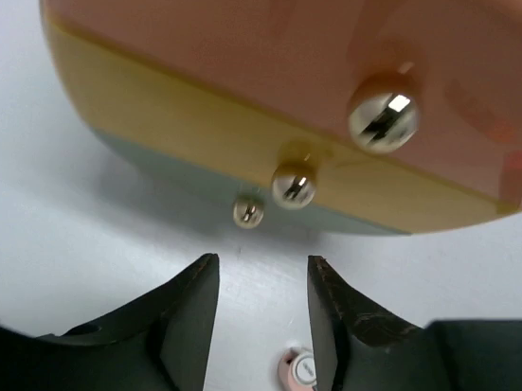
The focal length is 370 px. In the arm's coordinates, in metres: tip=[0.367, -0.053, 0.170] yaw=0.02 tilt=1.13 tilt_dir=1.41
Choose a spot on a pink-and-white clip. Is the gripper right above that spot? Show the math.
Pink-and-white clip: at (301, 388)
Spot straight below the gripper: (197, 281)
Offset right in the picture ≈ 0.079 m
Offset up in the picture ≈ -0.081 m
Picture right, in the arm's axes = (cos(yaw), sin(yaw)) = (cos(0.02), sin(0.02)) = (1.000, 0.020)
Picture up, in the arm's axes = (-sin(yaw), cos(yaw)) = (-0.020, 1.000)
Move = offset right · picture right + offset up · picture up = 0.079 · (1.000, 0.020) + (-0.081) · (-0.020, 1.000) = (0.081, -0.079) m
Goal = tip + move = (0.367, -0.053) + (0.081, -0.079) = (0.448, -0.132) m
Distance to move = √(0.081² + (-0.079)²) = 0.113 m
Lined up (within 0.02 m)? 0.113 ≥ 0.02, so no
